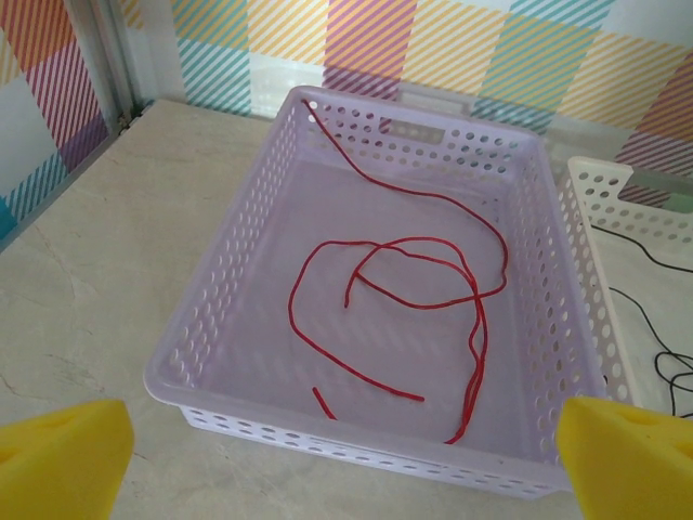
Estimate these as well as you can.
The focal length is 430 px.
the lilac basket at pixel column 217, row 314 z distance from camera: 30.5 cm.
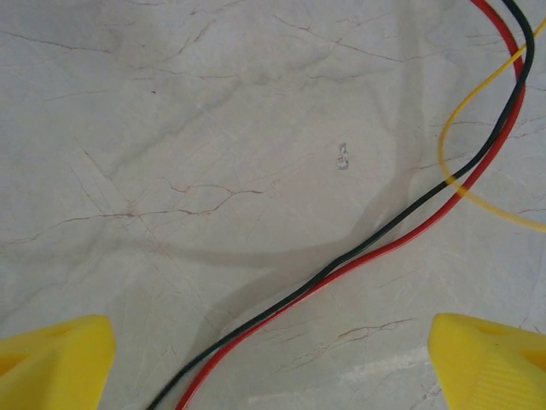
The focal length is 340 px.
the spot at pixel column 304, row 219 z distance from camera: 13.7 cm.
